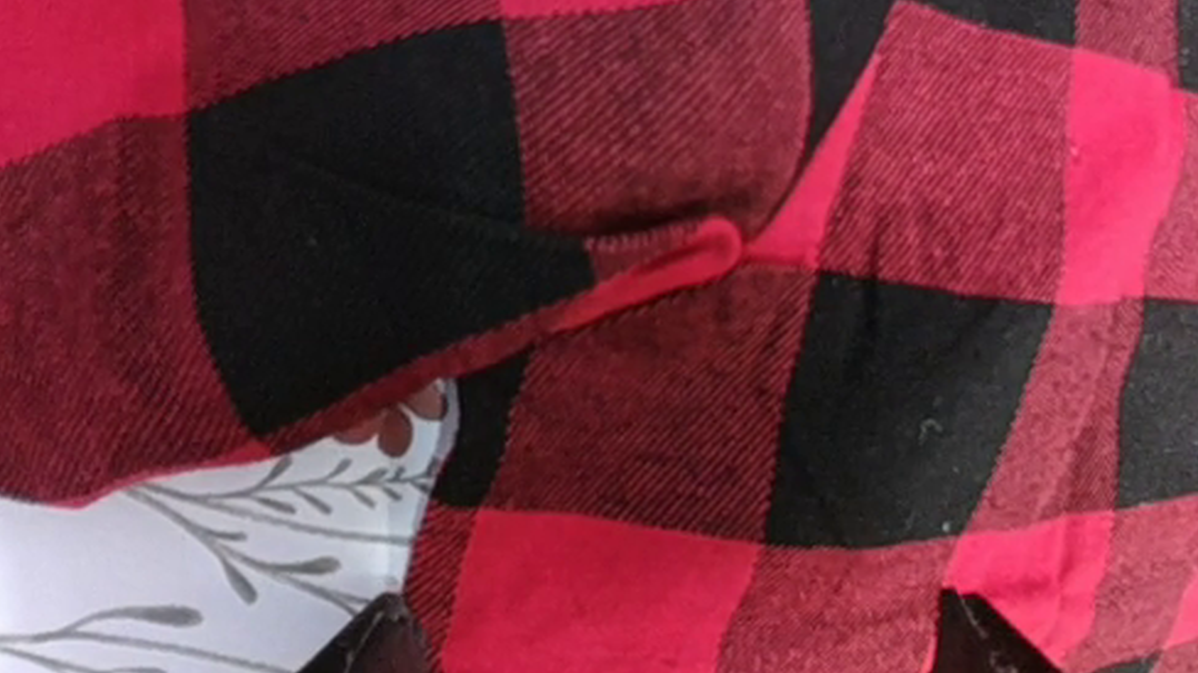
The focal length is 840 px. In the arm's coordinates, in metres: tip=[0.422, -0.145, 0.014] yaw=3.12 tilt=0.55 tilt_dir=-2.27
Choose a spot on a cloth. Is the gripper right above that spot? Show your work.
Cloth: at (924, 182)
Spot straight below the gripper: (645, 596)
Error right in the picture ≈ 0.039 m
Error up in the picture ≈ 0.055 m
Picture right, in the arm's axes = (cos(yaw), sin(yaw)) = (cos(3.12), sin(3.12)) = (-1.000, 0.022)
Picture up, in the arm's axes = (-sin(yaw), cos(yaw)) = (-0.022, -1.000)
Move = error right * picture right + error up * picture up = 0.039 * (-1.000, 0.022) + 0.055 * (-0.022, -1.000) = (-0.040, -0.054) m
New position = tip + move = (0.422, -0.145) + (-0.040, -0.054) = (0.382, -0.199) m
Length of the move = sqrt((-0.040)^2 + (-0.054)^2) = 0.067 m
Lined up (within 0.02 m)? 0.067 >= 0.02, so no
